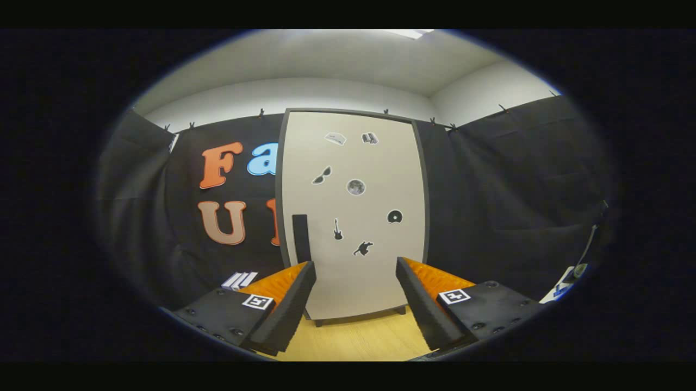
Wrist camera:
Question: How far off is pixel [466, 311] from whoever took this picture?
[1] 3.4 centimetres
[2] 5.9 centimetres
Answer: 2

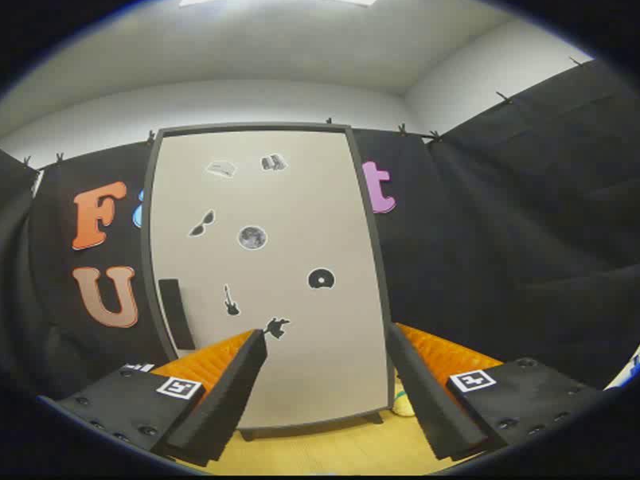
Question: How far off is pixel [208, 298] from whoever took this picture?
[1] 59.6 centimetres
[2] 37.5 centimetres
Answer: 2

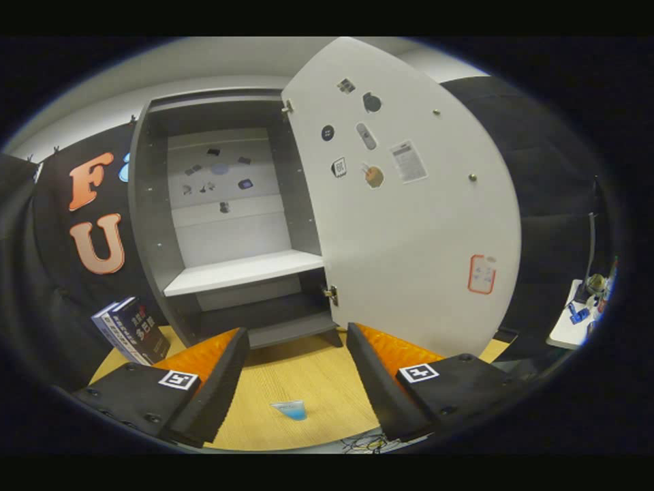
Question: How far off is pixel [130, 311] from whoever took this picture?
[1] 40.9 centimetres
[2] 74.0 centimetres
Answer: 1

